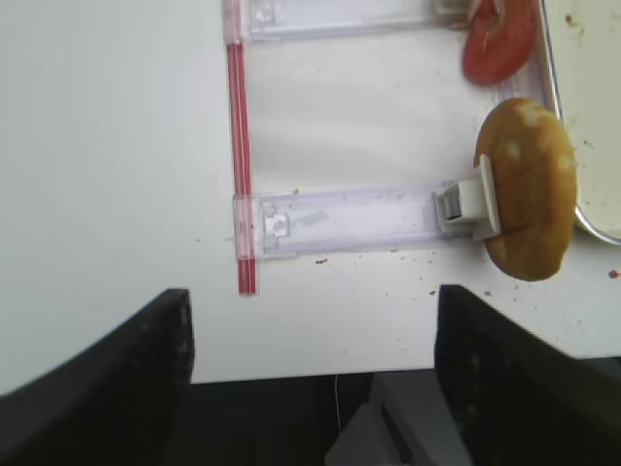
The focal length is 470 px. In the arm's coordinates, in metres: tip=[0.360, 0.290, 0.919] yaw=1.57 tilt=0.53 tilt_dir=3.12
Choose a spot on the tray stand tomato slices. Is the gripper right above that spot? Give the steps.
Tray stand tomato slices: at (500, 45)
Spot straight below the gripper: (308, 300)
Offset right in the image ≈ 0.114 m
Offset up in the image ≈ 0.148 m
Image right, in the arm's axes = (cos(yaw), sin(yaw)) = (cos(1.57), sin(1.57)) = (0.001, 1.000)
Image up, in the arm's axes = (-sin(yaw), cos(yaw)) = (-1.000, 0.001)
Move = offset right × image right + offset up × image up = 0.114 × (0.001, 1.000) + 0.148 × (-1.000, 0.001) = (-0.148, 0.114) m
New position = tip + move = (0.360, 0.290) + (-0.148, 0.114) = (0.212, 0.404) m
Distance to move = √((-0.148)² + 0.114²) = 0.187 m
Lined up (within 0.02 m)? 0.187 ≥ 0.02, so no
